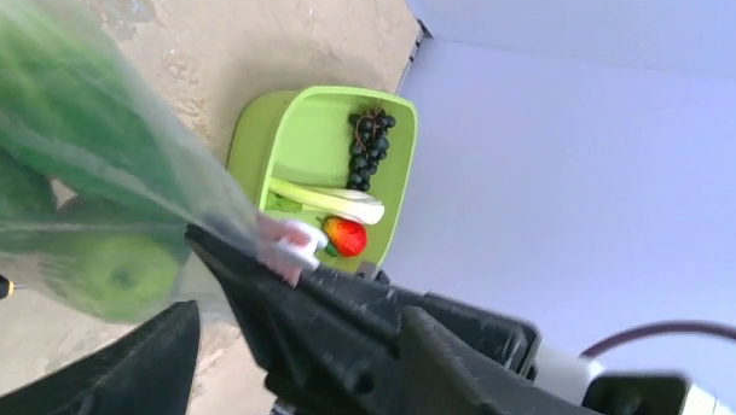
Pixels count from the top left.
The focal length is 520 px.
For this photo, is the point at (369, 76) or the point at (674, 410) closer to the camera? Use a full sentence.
Of the point at (369, 76) and the point at (674, 410), the one in front from the camera's view is the point at (674, 410).
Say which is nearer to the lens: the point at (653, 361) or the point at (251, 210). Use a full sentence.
Between the point at (653, 361) and the point at (251, 210), the one that comes first in depth is the point at (251, 210).
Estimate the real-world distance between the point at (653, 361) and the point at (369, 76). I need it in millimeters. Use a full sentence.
The point at (369, 76) lies at a distance from the point at (653, 361) of about 569 mm.
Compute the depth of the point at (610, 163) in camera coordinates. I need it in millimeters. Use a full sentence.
From where the picture was taken, the point at (610, 163) is about 820 mm away.
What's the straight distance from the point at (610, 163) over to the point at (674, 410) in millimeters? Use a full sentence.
The point at (610, 163) and the point at (674, 410) are 725 mm apart.
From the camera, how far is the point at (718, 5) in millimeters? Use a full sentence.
The point at (718, 5) has a depth from the camera of 650 mm.
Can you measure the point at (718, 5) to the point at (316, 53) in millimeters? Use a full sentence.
The actual distance between the point at (718, 5) and the point at (316, 53) is close to 477 mm.
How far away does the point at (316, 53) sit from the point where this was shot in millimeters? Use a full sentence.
The point at (316, 53) appears at a camera distance of 667 mm.
